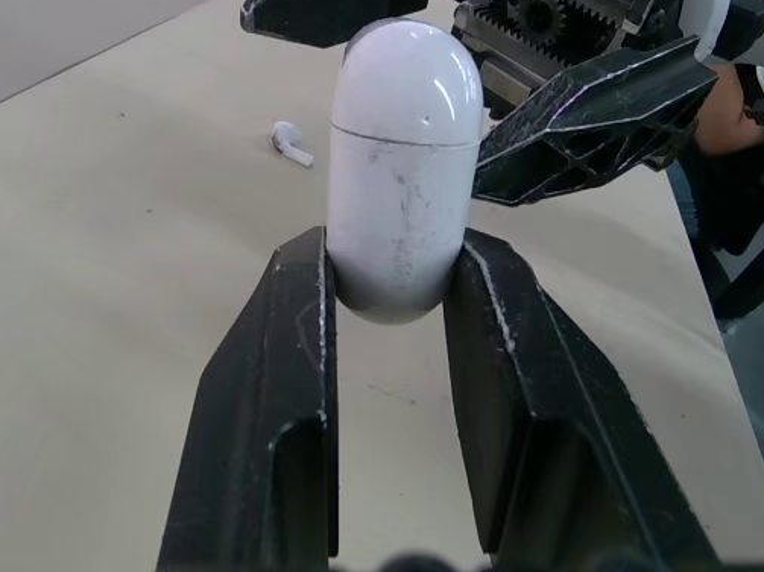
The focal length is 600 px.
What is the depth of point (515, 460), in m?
0.063
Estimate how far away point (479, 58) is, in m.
0.179
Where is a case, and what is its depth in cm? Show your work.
Location: (403, 170)
Opposite edges: (373, 320), (423, 22)
Apparent size = √((423 − 373)² + (320 − 22)²) = 302 px
True size ≈ 4.3 cm
Distance from the camera = focal length × true size ÷ apparent size = 600 × 4.3 ÷ 302 = 8.5 cm
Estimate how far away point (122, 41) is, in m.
0.334
